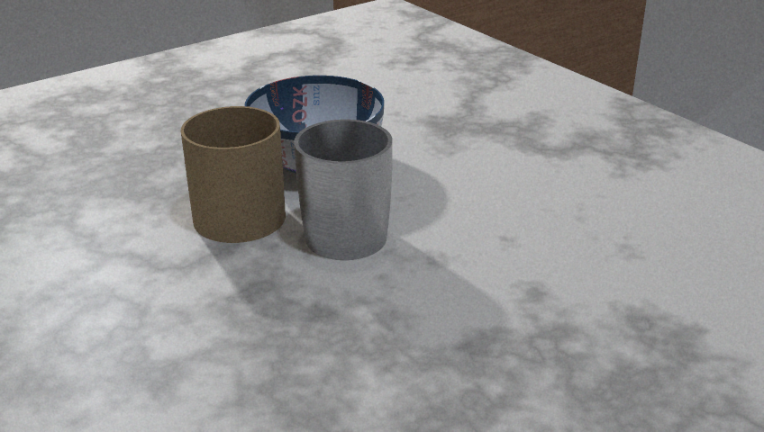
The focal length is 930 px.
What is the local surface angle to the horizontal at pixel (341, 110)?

64 degrees.

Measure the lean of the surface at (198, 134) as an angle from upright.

0 degrees.

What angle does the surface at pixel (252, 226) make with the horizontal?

90 degrees.

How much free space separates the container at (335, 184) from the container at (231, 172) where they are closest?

14 millimeters.

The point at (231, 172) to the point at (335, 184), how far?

63 millimeters.

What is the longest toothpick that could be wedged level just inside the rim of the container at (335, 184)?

50 millimeters.

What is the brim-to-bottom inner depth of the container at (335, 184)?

60 millimeters.

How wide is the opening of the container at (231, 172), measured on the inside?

53 millimeters.

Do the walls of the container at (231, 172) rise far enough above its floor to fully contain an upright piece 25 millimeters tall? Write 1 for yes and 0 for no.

1

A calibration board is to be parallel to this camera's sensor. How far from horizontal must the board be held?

59 degrees.

